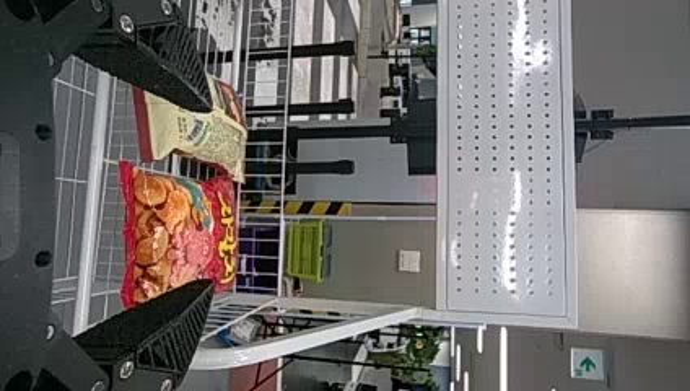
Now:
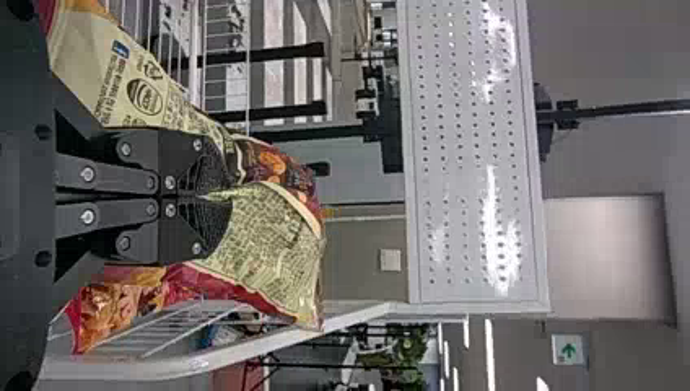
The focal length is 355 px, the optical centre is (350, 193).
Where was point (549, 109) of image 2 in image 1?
[583, 118]
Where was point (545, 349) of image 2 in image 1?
[563, 361]
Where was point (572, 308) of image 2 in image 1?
[594, 322]
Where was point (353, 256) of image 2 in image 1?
[373, 255]
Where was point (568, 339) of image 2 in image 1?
[589, 354]
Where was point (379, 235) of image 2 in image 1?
[400, 236]
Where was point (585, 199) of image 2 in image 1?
[614, 211]
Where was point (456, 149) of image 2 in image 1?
[490, 159]
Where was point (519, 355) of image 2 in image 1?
[536, 366]
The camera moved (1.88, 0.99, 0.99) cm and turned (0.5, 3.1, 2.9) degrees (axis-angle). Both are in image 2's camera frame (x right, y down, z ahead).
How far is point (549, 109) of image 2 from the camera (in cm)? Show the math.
Match in image 1: (583, 118)
Lens distortion: small
With the camera's turn undone = (583, 118) rotated by (-0.5, -3.1, -2.9) degrees = (552, 113)
Parallax in y = 113 - 109 = 4 px, too small to triangulate
Estimated depth ≈ 139.0 cm
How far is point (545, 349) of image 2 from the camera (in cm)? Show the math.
Match in image 1: (563, 361)
Lens distortion: small
With the camera's turn undone = (563, 361) rotated by (-0.5, -3.1, -2.9) degrees = (546, 349)
Parallax in x = 546 - 545 = 1 px, too small to triangulate
Estimated depth ≈ 283.8 cm
